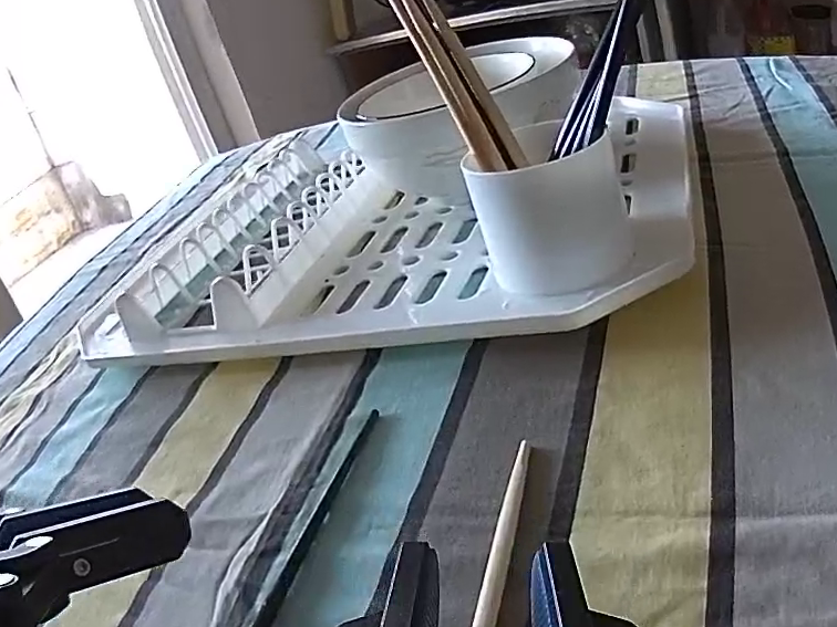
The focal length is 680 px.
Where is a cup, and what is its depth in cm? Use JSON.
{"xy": [554, 222], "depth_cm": 27.4}
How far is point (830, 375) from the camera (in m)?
0.232
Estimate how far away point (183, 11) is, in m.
1.124
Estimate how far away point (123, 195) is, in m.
2.851
